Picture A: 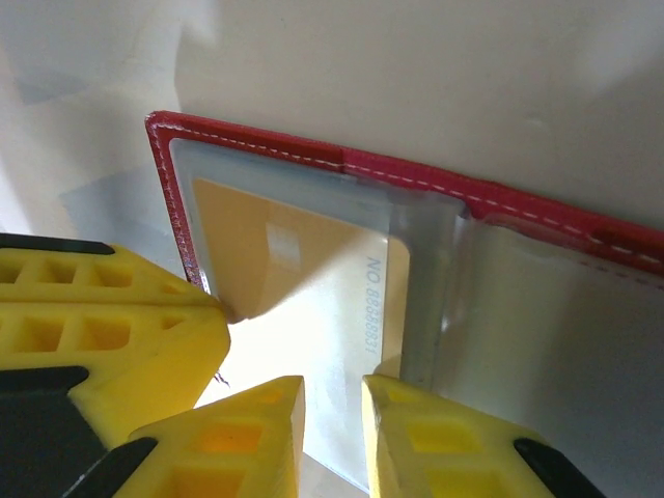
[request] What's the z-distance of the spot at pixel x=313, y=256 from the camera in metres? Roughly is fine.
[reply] 0.08 meters.
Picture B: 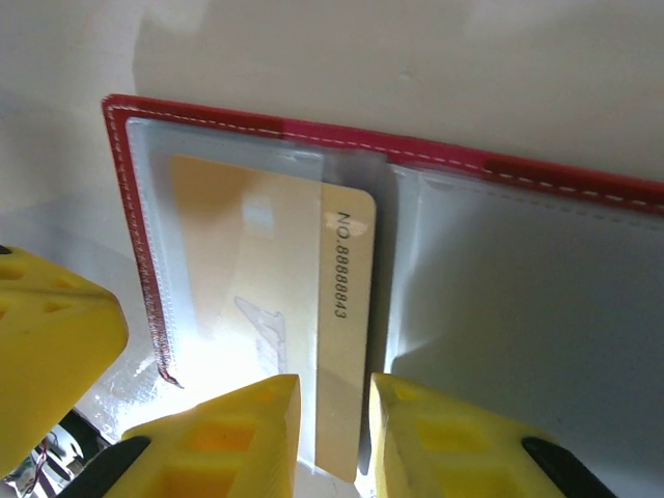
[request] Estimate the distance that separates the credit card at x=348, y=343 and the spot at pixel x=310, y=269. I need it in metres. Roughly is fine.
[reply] 0.02 meters.
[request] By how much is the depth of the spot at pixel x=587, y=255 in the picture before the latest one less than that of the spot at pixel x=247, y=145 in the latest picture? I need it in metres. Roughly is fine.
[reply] 0.03 meters.
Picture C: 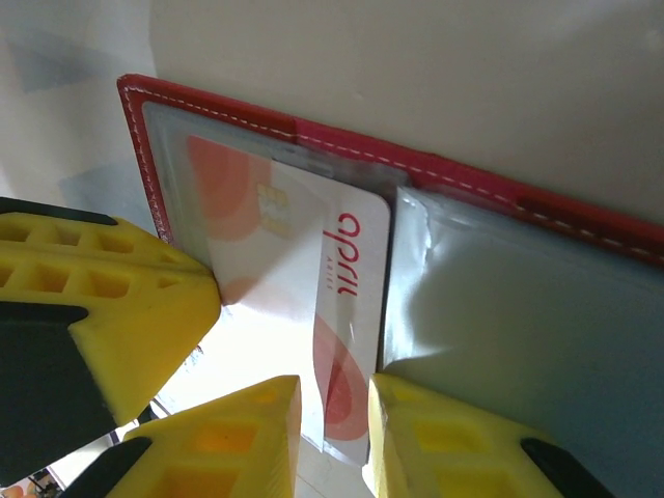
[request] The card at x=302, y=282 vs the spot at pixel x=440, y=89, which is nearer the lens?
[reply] The spot at pixel x=440, y=89.
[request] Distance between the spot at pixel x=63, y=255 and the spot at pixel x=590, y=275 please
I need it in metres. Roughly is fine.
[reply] 0.11 meters.
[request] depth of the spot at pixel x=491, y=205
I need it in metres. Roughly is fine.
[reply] 0.06 meters.
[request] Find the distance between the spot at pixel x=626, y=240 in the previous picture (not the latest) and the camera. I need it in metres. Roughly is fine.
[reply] 0.06 meters.
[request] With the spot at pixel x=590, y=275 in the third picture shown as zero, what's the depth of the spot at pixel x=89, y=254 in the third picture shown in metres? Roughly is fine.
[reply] 0.05 meters.
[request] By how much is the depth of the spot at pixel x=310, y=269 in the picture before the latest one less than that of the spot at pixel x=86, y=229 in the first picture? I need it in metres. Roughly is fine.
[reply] 0.09 meters.
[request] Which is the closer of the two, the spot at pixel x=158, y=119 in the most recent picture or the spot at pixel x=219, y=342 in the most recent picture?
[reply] The spot at pixel x=158, y=119 in the most recent picture.
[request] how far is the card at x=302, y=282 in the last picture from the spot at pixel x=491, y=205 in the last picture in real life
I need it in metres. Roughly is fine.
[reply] 0.05 meters.
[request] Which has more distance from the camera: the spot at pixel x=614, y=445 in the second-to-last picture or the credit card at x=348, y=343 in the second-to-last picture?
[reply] The credit card at x=348, y=343 in the second-to-last picture.
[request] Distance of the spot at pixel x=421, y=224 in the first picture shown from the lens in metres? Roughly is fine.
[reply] 0.07 meters.
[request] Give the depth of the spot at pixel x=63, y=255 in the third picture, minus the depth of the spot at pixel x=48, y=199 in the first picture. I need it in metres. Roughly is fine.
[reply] -0.10 meters.
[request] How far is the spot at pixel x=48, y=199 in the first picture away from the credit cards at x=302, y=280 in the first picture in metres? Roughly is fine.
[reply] 0.18 meters.
